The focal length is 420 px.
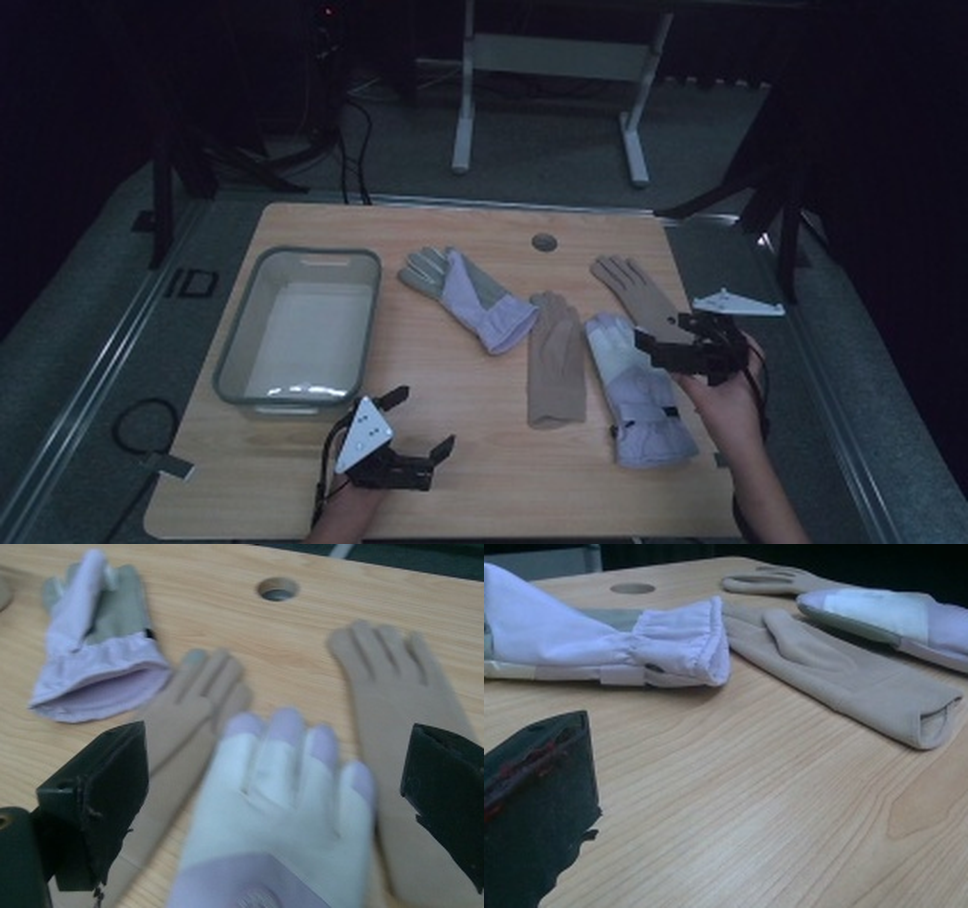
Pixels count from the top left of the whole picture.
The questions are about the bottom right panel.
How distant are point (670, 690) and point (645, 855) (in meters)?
0.133

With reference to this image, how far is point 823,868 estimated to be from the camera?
15.8cm

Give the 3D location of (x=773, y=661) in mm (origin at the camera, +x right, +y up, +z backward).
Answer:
(35, 47, -299)

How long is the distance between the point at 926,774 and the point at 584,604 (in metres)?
0.355

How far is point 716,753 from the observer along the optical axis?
218 mm

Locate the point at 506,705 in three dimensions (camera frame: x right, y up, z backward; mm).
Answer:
(-128, 12, -251)

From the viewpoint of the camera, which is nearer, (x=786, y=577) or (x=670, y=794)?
(x=670, y=794)

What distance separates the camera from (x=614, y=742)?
0.224m

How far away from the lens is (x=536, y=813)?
0.234ft

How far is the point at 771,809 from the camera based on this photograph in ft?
0.605

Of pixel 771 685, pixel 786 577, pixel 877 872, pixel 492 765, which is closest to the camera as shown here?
pixel 492 765

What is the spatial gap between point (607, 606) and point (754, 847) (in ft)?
1.073

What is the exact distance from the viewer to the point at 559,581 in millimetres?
489

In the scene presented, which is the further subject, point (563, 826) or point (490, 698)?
point (490, 698)

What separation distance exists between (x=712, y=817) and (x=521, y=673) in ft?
0.540

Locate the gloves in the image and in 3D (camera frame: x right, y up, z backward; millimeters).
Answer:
(841, 673), at (82, 37, -289)

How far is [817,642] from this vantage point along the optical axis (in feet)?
1.018

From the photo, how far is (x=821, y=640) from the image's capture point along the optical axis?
0.319 m
